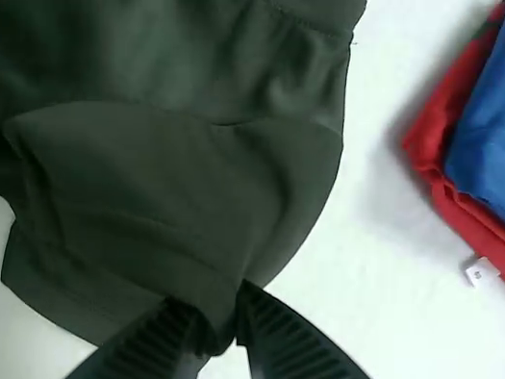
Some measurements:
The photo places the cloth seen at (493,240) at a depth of 24 cm.
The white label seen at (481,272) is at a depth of 25 cm.
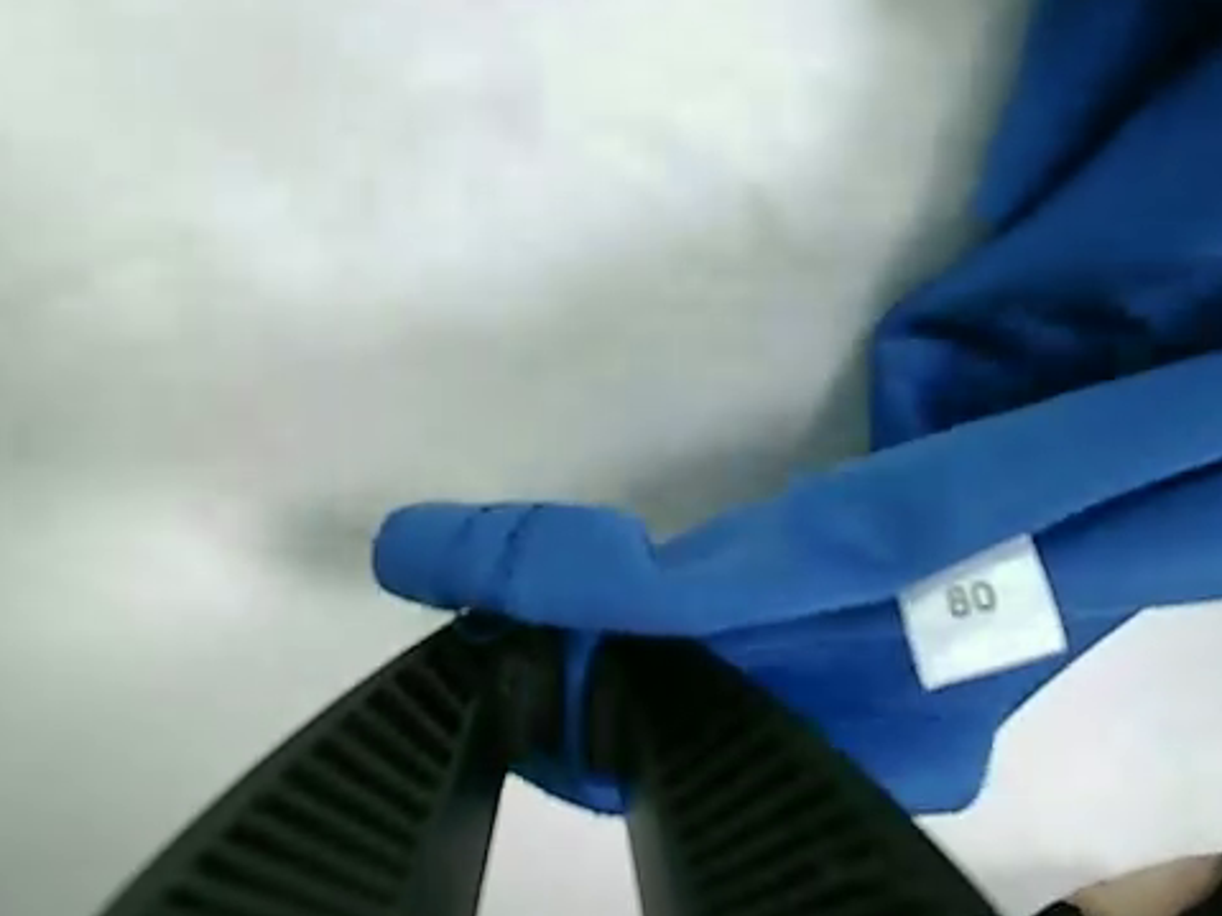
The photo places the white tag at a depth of 13 cm.
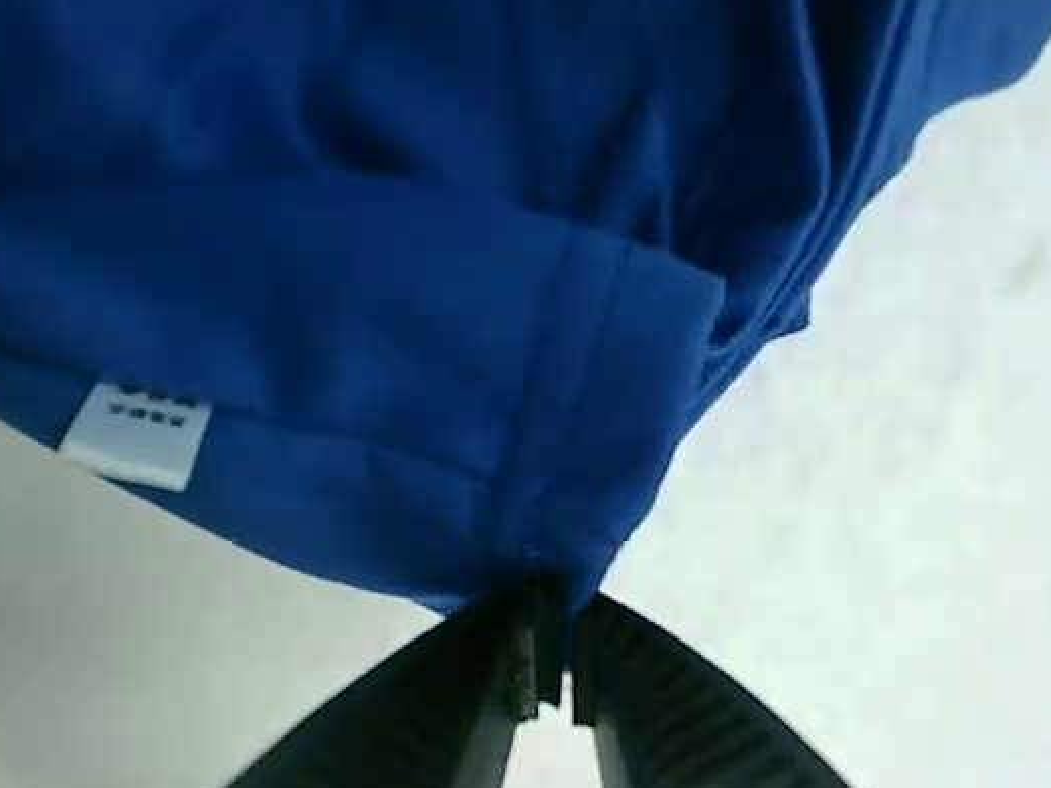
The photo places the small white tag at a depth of 14 cm.
